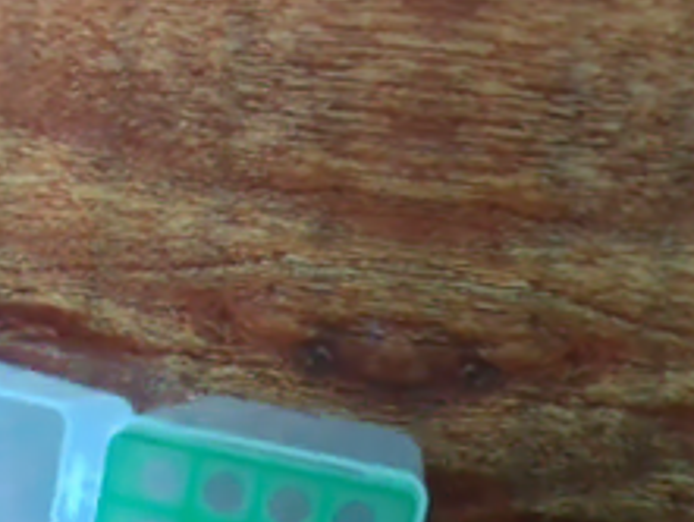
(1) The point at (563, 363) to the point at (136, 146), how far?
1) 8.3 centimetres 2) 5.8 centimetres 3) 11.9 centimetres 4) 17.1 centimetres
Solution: 4
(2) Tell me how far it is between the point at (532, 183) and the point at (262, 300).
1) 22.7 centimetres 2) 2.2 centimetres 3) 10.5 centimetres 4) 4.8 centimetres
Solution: 3
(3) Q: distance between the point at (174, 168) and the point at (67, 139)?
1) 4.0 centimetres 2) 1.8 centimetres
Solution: 1
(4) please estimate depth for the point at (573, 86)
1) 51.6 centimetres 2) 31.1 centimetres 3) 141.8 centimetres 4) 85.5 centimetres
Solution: 1
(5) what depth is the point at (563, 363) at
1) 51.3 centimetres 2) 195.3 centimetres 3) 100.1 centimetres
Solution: 1
